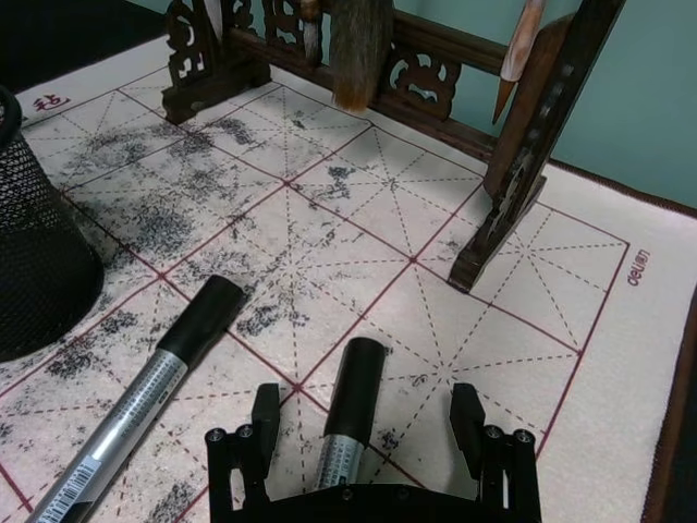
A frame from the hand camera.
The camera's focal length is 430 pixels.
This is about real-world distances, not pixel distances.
**Question:** For the log: distance between point (420, 325) and point (199, 288)?
**Answer:** 11.9 centimetres

**Question:** Estimate how far from the lens point (381, 224) is.
**Answer:** 26.6 centimetres

**Question:** From the viewpoint of this shot, is point (420, 325) under 10 centimetres away? Return a boolean.
**Answer:** false

**Question:** Give me the range from the camera to point (419, 51).
**Answer:** 22.3 centimetres

**Question:** For my depth test, please say which of point (199, 288) and point (108, 455) is the farther object.
**Answer:** point (199, 288)

**Question:** Is point (616, 301) in excess of 40 centimetres from the lens? Return a boolean.
**Answer:** false

**Question:** Compute the depth of point (541, 289) in camera coordinates.
**Answer:** 23.8 centimetres

